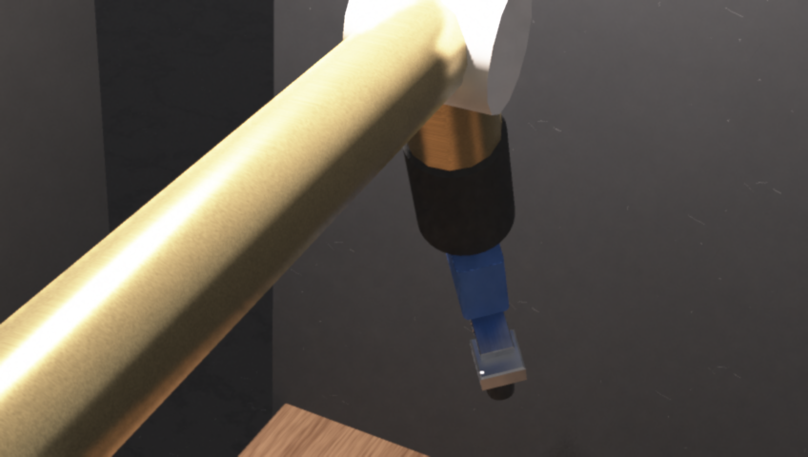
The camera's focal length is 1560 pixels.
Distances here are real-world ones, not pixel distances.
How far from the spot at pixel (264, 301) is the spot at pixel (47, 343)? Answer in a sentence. The Euclidean distance from the spot at pixel (47, 343) to the spot at pixel (264, 301) measures 195.8 cm.
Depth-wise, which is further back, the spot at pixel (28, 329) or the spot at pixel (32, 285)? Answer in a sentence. Measured from the camera, the farther of the spot at pixel (28, 329) and the spot at pixel (32, 285) is the spot at pixel (32, 285).
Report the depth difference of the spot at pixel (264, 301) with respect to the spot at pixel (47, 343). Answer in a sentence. The front-to-back separation from the spot at pixel (47, 343) back to the spot at pixel (264, 301) is 195.2 cm.
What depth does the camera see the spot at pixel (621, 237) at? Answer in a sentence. From where the picture was taken, the spot at pixel (621, 237) is about 95.7 cm away.
